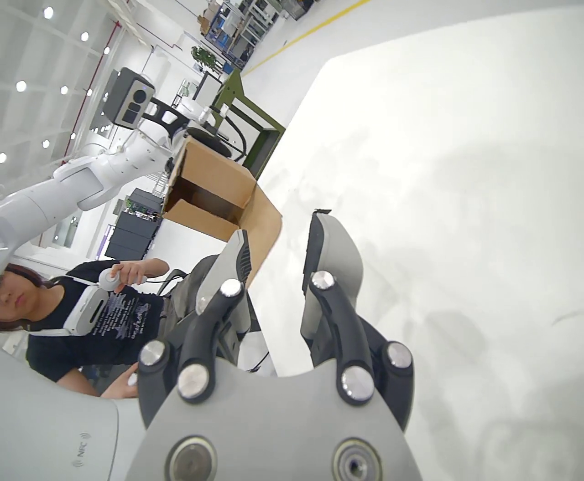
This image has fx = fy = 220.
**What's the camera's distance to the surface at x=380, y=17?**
Approx. 1.54 metres.

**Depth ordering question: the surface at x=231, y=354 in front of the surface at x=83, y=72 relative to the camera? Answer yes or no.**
Yes.

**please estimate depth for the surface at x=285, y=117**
Approx. 2.29 metres.

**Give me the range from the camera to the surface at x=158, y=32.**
Approx. 4.63 metres.

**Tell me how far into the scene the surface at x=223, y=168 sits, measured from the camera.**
Approx. 0.22 metres.

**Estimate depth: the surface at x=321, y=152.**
Approx. 0.46 metres.

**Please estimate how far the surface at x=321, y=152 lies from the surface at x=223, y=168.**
Approx. 0.30 metres.

